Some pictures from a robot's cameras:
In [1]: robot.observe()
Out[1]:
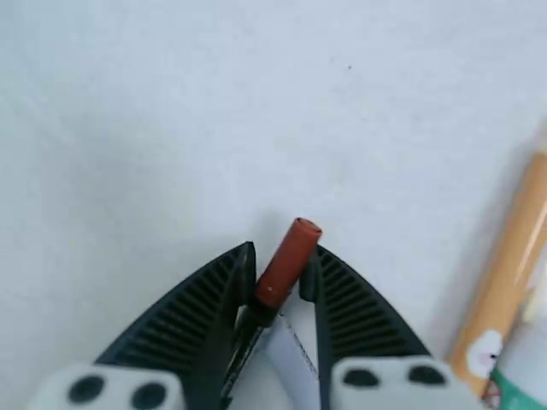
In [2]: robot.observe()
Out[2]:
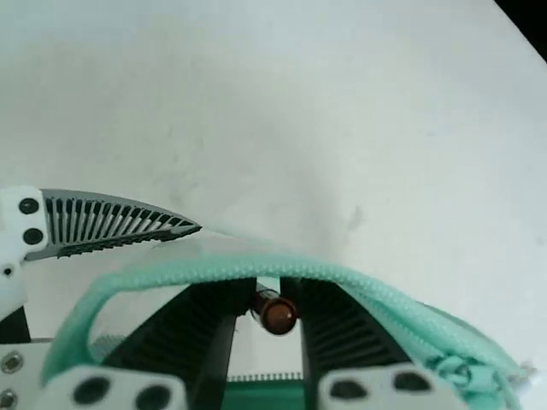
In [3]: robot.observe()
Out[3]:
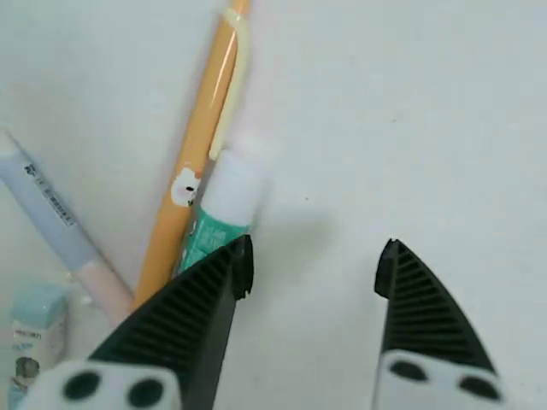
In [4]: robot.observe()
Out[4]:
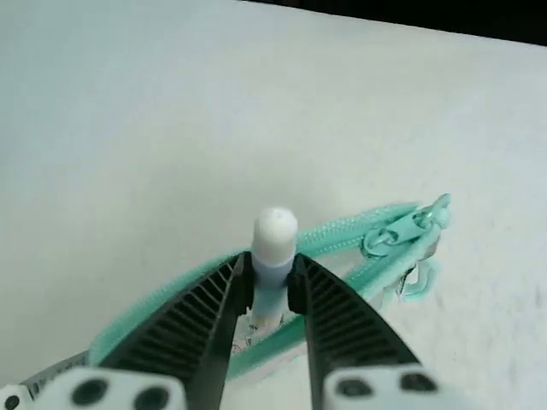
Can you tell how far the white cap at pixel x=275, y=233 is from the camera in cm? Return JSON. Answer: {"result_cm": 12.8}
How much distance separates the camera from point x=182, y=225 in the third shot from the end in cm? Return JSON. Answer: {"result_cm": 16.7}
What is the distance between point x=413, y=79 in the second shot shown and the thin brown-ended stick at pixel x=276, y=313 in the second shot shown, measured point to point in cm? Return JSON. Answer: {"result_cm": 26.9}
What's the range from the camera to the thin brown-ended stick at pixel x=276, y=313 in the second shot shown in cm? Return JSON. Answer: {"result_cm": 10.6}
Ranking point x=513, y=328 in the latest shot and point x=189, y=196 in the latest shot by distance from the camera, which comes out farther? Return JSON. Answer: {"result": "point x=189, y=196 in the latest shot"}
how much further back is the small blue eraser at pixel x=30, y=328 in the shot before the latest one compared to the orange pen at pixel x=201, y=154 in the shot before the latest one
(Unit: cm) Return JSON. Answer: {"result_cm": 2.2}
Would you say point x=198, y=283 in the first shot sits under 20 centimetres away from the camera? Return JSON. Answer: {"result": true}
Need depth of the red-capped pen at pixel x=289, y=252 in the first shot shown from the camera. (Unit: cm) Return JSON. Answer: {"result_cm": 12.2}
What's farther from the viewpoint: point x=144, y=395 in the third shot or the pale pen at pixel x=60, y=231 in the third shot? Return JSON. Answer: {"result": "pale pen at pixel x=60, y=231 in the third shot"}
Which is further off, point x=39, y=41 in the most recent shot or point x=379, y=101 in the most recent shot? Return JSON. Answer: {"result": "point x=39, y=41 in the most recent shot"}
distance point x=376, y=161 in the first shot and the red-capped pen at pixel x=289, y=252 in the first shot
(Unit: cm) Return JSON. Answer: {"result_cm": 4.6}
